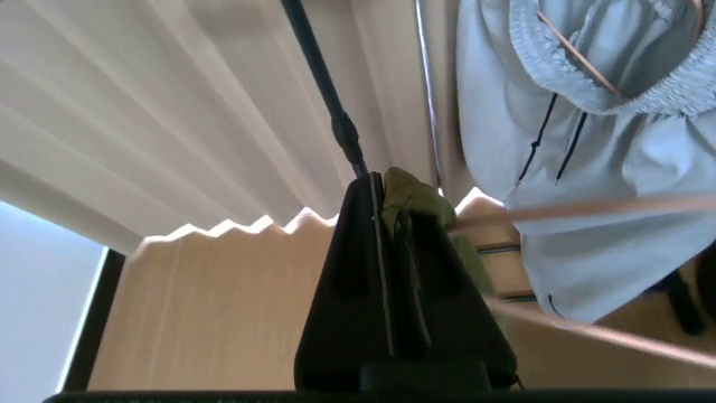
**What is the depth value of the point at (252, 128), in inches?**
Its depth is about 39.8 in.

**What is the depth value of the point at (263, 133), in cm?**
Somewhere near 103.5 cm.

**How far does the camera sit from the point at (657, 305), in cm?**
That's 104.2 cm.

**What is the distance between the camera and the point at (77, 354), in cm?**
About 148.3 cm from the camera.

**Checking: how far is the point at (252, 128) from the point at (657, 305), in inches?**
~49.9 in

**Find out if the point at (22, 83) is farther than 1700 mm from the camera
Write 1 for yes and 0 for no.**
0

